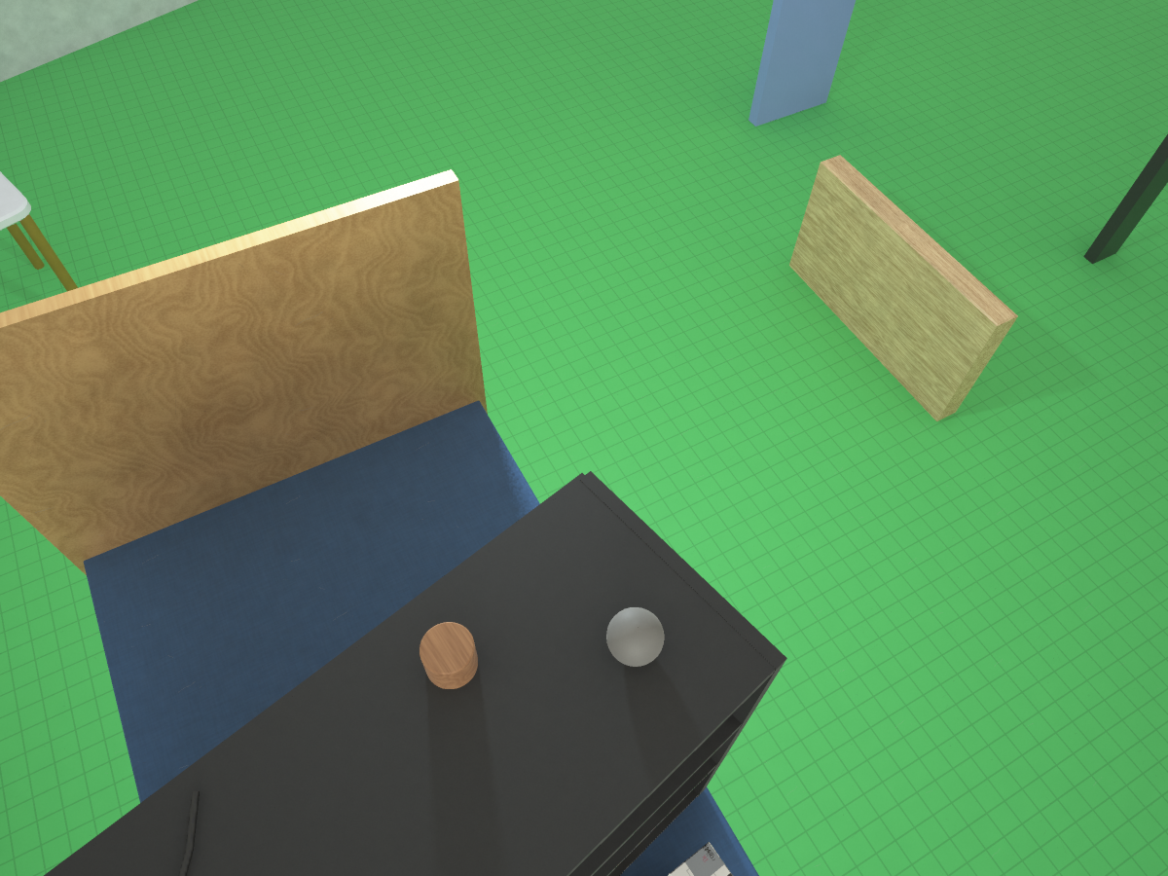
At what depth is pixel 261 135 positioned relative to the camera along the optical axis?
291.7 centimetres

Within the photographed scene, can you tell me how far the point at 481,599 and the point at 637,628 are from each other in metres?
0.122

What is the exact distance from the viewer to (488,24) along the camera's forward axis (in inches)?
131.44

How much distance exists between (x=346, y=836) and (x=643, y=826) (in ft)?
1.137

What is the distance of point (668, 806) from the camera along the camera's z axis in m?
0.794

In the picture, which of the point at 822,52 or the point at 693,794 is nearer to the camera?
the point at 693,794

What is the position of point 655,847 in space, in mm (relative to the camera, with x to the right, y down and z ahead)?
(77, 441, 911)

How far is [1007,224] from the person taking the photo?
8.999 ft

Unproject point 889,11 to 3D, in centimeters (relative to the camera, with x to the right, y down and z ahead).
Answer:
(124.8, -174.5, 346.0)

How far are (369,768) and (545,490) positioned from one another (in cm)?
159.3

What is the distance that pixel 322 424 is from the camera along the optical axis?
111.6 cm

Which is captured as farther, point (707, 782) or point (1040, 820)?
point (1040, 820)

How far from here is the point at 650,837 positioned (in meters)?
0.903

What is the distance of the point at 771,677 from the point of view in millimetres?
611

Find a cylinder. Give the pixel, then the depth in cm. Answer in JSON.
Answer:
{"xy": [449, 655], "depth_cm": 56.1}

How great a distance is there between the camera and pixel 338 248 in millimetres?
913

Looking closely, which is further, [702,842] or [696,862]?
[702,842]

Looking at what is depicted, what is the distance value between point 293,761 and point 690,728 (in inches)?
10.31
